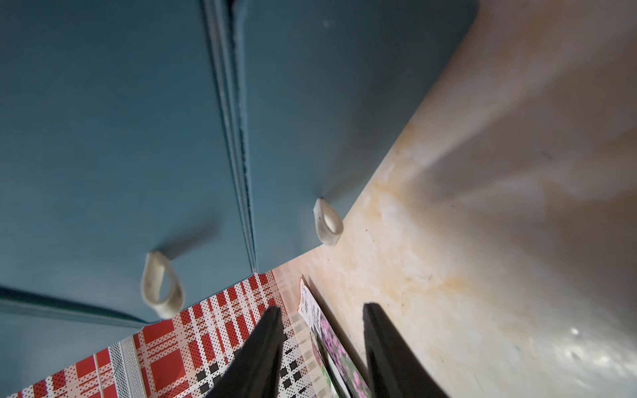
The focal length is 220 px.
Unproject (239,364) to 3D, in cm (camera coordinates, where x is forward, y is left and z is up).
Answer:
(6.4, 2.3, -4.5)

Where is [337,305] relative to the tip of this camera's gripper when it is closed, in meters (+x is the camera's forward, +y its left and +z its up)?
(0.159, -0.020, -0.066)

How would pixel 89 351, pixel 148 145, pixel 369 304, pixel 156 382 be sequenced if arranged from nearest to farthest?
pixel 148 145 < pixel 369 304 < pixel 89 351 < pixel 156 382

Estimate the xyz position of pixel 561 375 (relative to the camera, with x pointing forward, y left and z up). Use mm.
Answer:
(78, -85, -59)

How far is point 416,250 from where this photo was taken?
12.1 cm

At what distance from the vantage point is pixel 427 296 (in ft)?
0.406

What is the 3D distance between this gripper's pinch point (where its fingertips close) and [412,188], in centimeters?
7.2

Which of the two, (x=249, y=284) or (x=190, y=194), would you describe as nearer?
(x=190, y=194)

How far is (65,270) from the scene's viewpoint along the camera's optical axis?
0.066 m

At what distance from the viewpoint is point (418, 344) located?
5.65 inches

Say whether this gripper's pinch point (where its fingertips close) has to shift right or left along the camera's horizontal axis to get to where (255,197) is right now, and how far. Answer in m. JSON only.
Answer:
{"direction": "left", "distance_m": 0.025}

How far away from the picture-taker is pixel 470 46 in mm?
71

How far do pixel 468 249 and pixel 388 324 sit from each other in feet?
0.151

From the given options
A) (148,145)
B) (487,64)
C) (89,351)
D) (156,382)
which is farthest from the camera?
(156,382)

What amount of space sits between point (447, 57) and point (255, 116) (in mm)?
65

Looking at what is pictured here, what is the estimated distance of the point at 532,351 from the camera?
0.274 ft

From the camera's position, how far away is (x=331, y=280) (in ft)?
0.805

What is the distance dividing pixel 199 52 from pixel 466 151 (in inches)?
3.43

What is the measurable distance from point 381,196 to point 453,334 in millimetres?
76

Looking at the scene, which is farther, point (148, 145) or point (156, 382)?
point (156, 382)

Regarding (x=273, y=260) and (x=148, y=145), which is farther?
(x=273, y=260)

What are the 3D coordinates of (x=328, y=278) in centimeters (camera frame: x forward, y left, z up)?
(25.4, -1.0, -8.7)

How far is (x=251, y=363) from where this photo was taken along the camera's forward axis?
6.4 cm

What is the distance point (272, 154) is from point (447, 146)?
68 millimetres

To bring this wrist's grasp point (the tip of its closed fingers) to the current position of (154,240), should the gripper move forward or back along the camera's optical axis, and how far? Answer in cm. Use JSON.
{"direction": "back", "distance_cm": 1.9}

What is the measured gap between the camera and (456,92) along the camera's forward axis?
7.9 cm

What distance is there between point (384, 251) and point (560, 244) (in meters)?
0.087
